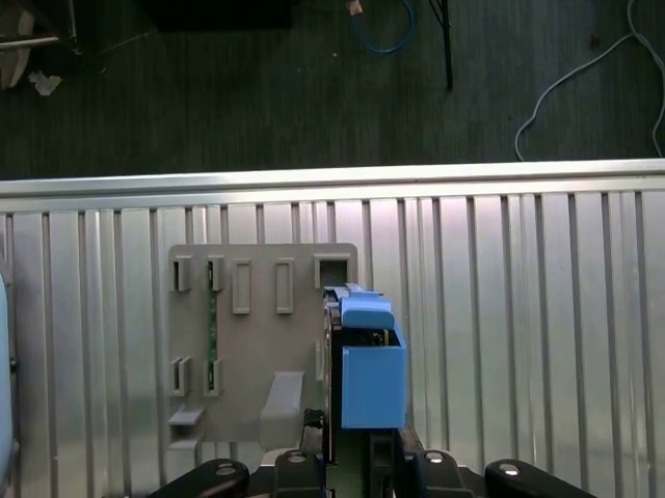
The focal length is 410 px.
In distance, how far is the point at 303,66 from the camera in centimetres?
127.9

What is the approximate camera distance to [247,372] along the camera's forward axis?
0.447 m

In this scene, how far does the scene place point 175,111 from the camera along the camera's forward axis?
1.266 metres

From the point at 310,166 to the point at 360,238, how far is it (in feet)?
2.830

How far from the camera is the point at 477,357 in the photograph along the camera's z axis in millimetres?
464

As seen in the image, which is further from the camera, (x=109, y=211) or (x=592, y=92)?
(x=592, y=92)

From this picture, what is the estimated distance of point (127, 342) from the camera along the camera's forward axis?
450 millimetres

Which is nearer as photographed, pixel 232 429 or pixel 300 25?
pixel 232 429

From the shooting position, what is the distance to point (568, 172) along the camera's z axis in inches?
18.42

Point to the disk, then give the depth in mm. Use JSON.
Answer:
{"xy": [369, 368], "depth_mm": 120}

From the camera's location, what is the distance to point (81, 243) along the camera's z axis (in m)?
0.451

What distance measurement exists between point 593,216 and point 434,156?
86.9 centimetres

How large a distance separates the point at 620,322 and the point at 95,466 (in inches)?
24.23

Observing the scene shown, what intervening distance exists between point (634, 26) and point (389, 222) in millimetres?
1459

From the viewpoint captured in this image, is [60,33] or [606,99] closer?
[60,33]

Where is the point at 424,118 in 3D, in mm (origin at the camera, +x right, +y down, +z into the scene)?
(289, -429, 1296)

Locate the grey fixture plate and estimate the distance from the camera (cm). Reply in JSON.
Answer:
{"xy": [260, 341], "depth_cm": 44.7}

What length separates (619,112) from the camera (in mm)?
1332

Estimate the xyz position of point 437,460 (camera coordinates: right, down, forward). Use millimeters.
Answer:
(28, 55, 109)
